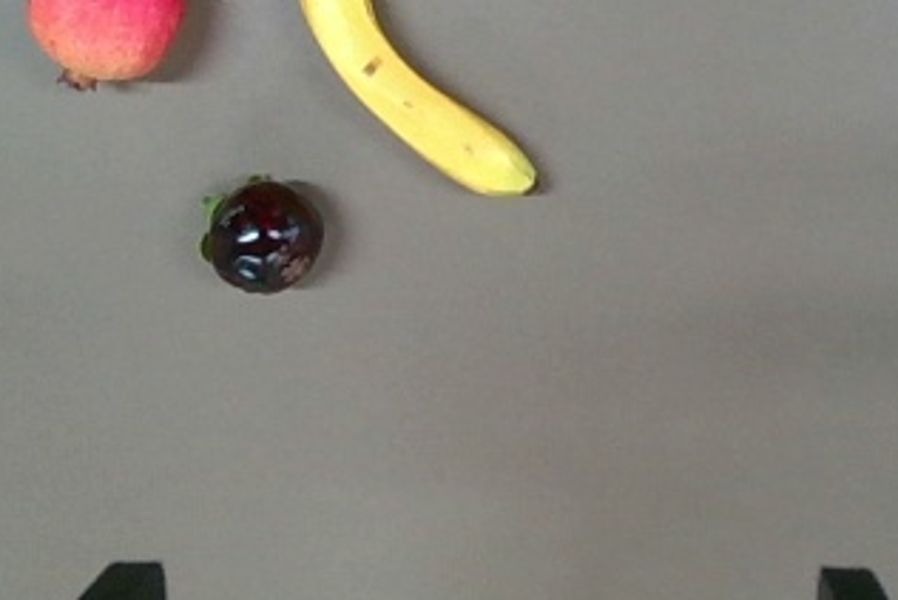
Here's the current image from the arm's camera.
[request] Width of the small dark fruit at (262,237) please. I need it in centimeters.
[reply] 6.1 cm
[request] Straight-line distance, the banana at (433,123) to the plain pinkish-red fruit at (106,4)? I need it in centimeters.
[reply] 17.1 cm
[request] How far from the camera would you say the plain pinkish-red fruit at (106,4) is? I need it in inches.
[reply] 21.3 in
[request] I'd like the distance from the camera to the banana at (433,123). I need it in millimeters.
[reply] 575 mm
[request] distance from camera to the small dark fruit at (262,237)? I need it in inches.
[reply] 22.8 in
